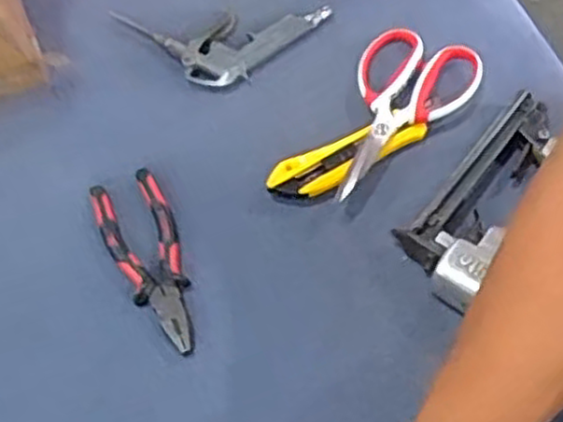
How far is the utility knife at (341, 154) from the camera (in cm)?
59.8
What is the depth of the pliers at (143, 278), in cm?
56.0
